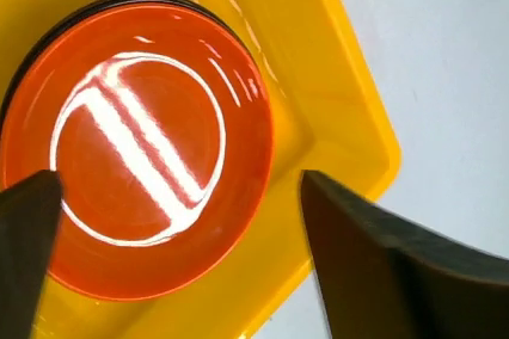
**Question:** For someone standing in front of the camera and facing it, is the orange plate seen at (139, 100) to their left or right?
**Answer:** right

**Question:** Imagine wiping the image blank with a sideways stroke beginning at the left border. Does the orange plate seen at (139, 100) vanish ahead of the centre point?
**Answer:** yes

